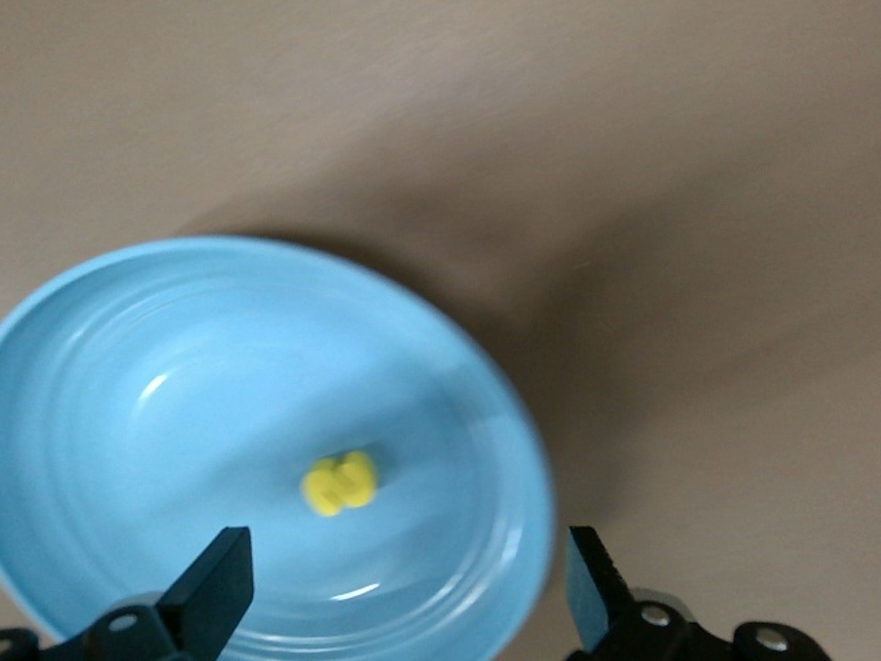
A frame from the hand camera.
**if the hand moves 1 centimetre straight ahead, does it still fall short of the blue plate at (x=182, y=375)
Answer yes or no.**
yes

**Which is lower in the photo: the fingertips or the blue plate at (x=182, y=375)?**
The fingertips are lower in the photo.

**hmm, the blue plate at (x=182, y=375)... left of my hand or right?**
Looks like left.

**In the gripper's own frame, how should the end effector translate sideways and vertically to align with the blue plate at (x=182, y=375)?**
Move 8.0 cm left and 4.7 cm up.

